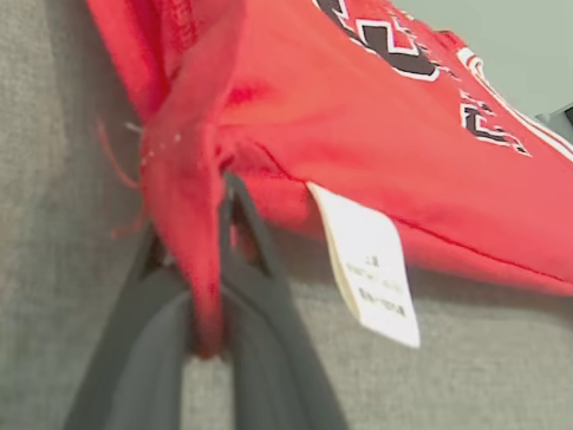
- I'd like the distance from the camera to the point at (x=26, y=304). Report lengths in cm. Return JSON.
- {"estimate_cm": 9.6}
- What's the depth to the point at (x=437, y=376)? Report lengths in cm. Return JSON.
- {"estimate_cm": 19.0}
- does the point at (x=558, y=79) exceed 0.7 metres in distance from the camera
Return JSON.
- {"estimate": true}
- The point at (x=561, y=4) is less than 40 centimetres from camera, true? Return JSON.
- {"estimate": false}
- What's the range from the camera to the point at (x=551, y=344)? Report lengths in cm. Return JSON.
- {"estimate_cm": 27.3}
